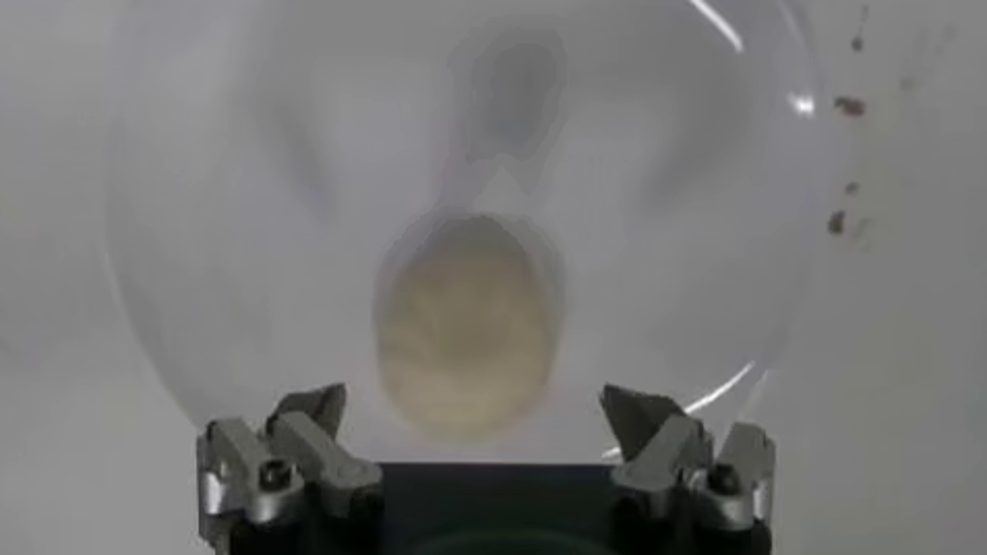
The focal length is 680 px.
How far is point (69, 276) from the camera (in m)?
0.303
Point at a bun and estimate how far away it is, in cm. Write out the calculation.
Position in the image: (464, 322)
Edge pixels: (393, 400), (539, 272)
Size in pixels = √((539 − 393)² + (400 − 272)²) = 194 px
Real size ≈ 9.0 cm
Depth = focal length × real size / size in pixels = 680 × 9.0 / 194 = 31.5 cm
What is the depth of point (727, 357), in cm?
31.1
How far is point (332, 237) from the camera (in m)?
0.307
